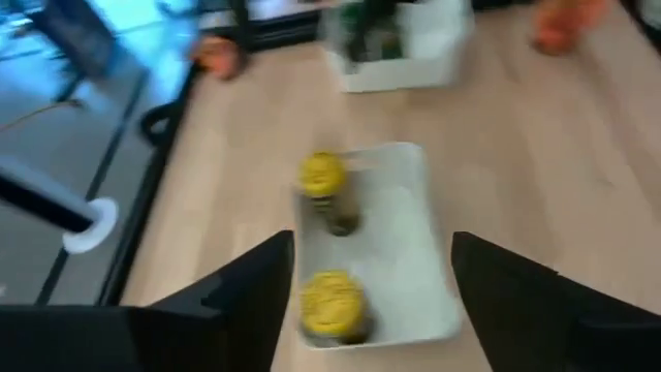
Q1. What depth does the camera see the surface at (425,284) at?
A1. 35.2cm

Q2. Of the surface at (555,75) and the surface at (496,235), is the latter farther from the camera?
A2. no

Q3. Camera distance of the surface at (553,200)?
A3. 36.7cm

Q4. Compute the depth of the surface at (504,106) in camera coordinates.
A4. 44.4cm

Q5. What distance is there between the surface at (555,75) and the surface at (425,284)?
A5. 34.2cm

